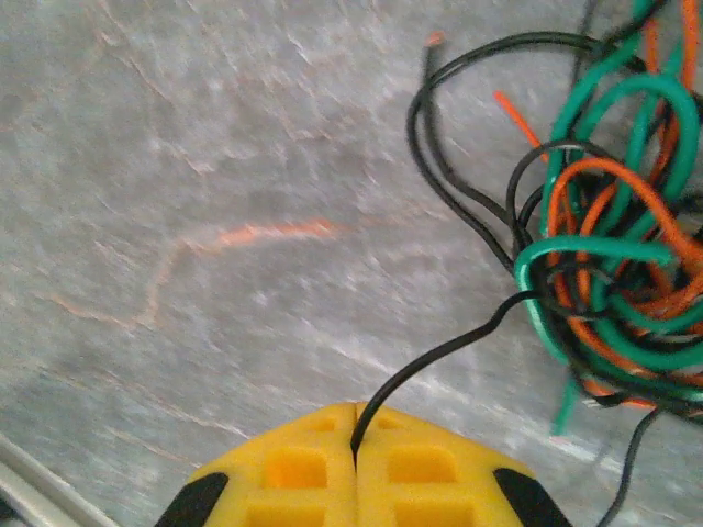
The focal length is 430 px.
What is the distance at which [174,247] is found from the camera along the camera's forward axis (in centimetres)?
18.2

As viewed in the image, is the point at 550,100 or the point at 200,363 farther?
the point at 200,363

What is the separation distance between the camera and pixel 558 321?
4.34 inches

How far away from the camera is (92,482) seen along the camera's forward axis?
234mm

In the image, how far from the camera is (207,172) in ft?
0.552

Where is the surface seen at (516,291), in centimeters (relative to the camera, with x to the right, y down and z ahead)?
(4.7, 0.9, 12.5)

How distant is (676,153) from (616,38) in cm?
3.2

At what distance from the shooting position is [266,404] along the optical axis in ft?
0.564

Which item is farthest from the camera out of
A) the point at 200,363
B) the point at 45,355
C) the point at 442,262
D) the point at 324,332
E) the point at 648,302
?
the point at 45,355

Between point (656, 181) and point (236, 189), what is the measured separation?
0.133 metres

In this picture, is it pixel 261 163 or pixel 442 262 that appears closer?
pixel 442 262

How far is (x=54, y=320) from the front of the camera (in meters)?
0.228

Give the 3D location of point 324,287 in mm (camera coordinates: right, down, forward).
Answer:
(-11, 10, 153)

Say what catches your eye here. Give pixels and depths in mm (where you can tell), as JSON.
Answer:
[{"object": "single black wire", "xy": [439, 351]}, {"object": "grey veined table", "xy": [165, 221], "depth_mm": 182}]

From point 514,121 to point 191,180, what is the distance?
123mm

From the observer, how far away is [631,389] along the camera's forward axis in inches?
4.06

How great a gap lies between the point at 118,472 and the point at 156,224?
138mm

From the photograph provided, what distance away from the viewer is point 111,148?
0.190 metres
